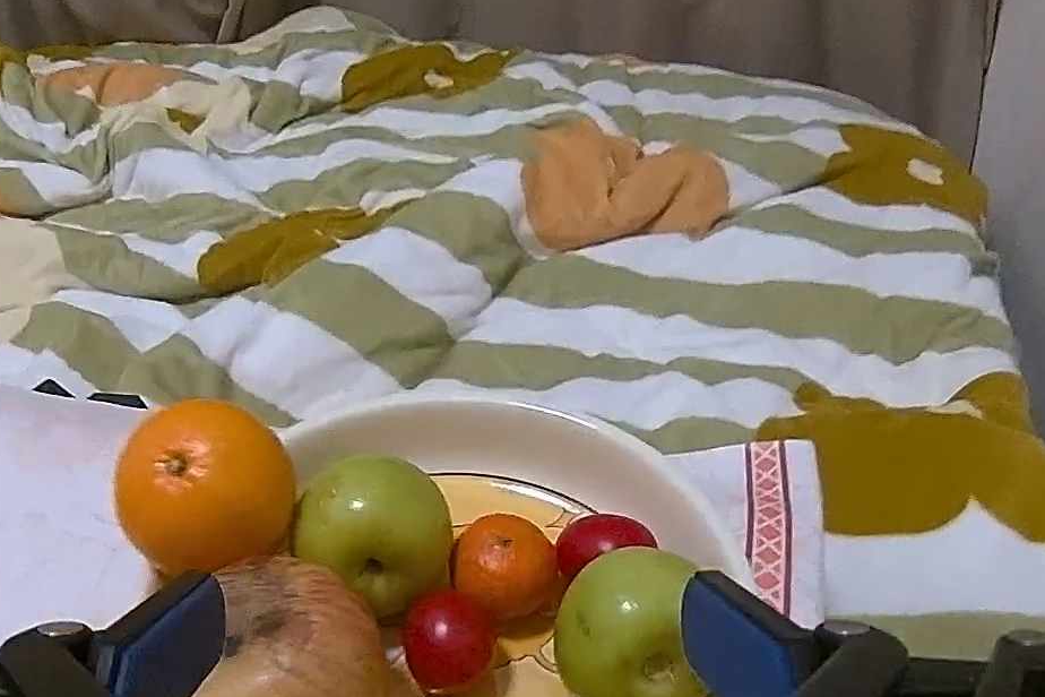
Input: I'm curious how wide the red fruit at pixel [450, 644] is. Answer in m.
Output: 0.029
Input: Which is the more faraway one, the plate or the large orange at pixel [206, 485]?
Output: plate
Input: Who's closer to the camera, the red fruit at pixel [450, 644] or the white bowl?
Output: red fruit
